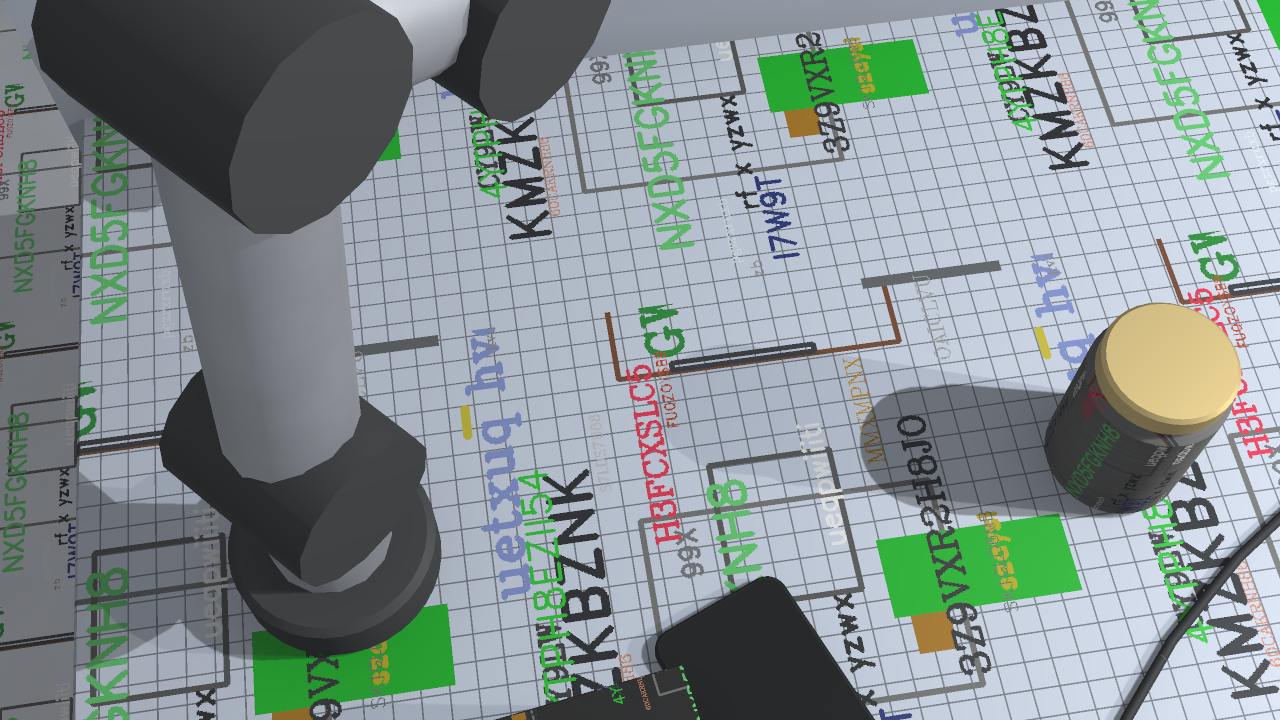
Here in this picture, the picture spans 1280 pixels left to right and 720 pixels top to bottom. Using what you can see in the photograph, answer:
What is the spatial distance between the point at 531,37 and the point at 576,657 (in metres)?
0.345

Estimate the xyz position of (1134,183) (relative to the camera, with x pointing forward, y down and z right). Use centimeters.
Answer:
(92.7, -10.6, 29.8)

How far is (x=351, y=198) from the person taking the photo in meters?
0.918

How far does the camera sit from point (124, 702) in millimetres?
773

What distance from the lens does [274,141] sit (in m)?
0.461

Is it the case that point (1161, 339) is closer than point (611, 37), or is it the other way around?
point (1161, 339)

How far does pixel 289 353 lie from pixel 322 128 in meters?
0.126

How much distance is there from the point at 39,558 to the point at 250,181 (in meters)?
1.240

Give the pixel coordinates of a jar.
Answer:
(1142, 407)

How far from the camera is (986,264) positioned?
2.949 ft

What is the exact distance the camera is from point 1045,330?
87.8 cm

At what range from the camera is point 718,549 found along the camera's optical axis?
814 millimetres

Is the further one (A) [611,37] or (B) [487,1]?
(A) [611,37]

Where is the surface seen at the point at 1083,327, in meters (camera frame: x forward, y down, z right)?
(0.879, -0.019, 0.254)

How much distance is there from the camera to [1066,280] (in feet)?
2.934

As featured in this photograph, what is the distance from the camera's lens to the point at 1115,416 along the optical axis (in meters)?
0.748

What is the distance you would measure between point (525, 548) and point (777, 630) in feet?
0.457

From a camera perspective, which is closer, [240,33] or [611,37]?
[240,33]
